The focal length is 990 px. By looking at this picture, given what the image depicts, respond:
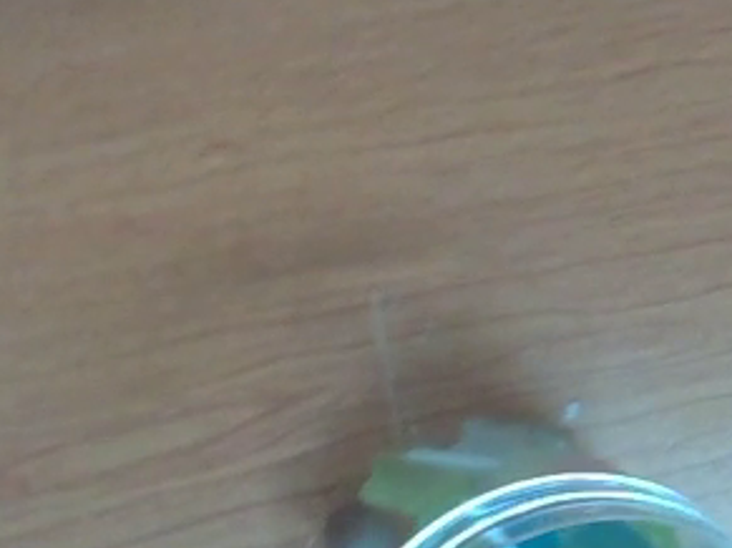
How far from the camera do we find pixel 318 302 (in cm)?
19.7

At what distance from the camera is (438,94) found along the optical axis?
0.649ft

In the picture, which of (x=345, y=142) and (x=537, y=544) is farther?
(x=345, y=142)

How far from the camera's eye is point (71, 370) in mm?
188

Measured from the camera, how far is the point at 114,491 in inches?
7.59

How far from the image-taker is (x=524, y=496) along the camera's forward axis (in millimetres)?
161

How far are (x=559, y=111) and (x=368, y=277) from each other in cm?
5.1

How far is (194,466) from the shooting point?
19.6cm

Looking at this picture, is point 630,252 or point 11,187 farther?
point 630,252

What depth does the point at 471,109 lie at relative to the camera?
0.655ft

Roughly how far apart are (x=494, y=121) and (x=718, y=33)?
0.051m

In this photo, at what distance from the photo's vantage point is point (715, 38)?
0.209 metres

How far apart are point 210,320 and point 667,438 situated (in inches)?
4.13

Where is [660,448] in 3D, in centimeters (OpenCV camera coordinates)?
(6.6, 3.9, 21.8)

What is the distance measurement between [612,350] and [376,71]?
0.077 metres

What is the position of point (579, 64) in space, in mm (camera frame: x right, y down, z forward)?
(43, -41, 203)

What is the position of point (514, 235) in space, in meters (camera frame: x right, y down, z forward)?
(0.030, -0.008, 0.205)

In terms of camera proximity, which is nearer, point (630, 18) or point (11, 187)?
point (11, 187)

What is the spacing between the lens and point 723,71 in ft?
0.690
